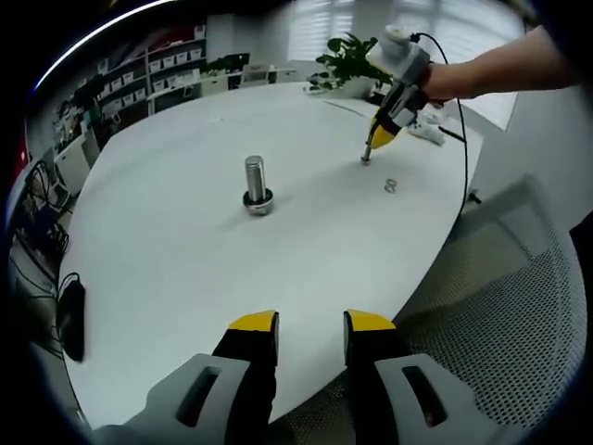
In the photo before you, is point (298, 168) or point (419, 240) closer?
point (419, 240)

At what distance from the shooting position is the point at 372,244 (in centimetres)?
21.2

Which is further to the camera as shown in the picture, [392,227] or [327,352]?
[392,227]

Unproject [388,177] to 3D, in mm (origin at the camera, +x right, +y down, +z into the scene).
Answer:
(140, -83, 310)

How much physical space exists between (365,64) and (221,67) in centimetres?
303.3

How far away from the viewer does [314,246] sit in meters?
0.205

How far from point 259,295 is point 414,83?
1.024ft

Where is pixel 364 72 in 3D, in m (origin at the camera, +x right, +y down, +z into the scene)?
(0.272, -0.724, 0.692)

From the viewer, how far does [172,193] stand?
24.9 centimetres

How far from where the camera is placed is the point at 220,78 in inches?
80.21

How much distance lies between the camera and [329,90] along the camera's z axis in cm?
70.1

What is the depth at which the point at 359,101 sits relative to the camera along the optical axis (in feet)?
2.456

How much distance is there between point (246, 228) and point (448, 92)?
0.322m

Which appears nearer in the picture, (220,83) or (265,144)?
(265,144)

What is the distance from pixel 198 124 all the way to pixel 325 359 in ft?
2.006

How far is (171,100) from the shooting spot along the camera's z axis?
2.885m

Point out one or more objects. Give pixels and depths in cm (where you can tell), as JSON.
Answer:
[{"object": "mesh chair", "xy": [500, 297]}, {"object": "threaded stud", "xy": [256, 184], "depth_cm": 20.3}]

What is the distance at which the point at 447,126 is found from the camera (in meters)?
0.798
